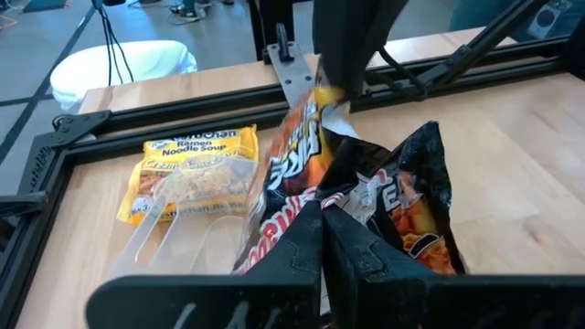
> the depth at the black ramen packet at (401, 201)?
17.9 centimeters.
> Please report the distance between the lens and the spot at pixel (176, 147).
32.9 centimeters.
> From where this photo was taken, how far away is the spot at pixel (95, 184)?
34.0 centimeters.
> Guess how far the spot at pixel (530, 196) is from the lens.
30.2 centimeters.
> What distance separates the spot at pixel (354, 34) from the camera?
11.7 centimeters.
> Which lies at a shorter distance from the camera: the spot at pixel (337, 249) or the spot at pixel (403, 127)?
The spot at pixel (337, 249).
